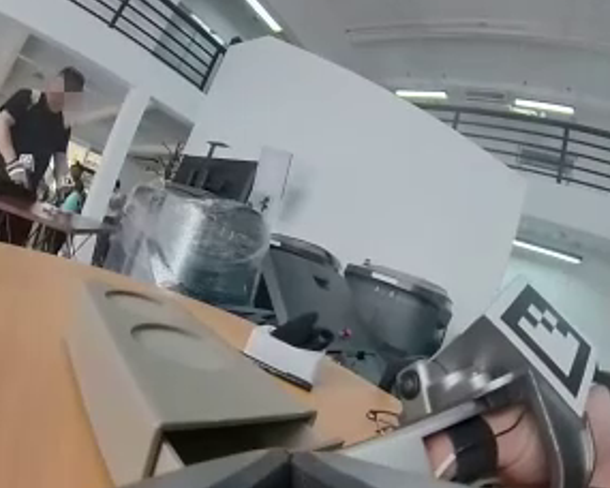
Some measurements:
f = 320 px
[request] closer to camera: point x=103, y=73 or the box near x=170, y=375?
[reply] the box near x=170, y=375
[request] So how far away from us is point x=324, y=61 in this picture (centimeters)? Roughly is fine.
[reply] 414 centimeters
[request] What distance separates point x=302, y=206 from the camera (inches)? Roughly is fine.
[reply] 146 inches
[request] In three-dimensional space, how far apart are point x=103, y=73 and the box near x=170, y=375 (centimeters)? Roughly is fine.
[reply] 556 centimeters
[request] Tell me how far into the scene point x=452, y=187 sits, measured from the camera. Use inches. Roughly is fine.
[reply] 114 inches
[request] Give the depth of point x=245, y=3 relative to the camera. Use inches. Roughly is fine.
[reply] 279 inches
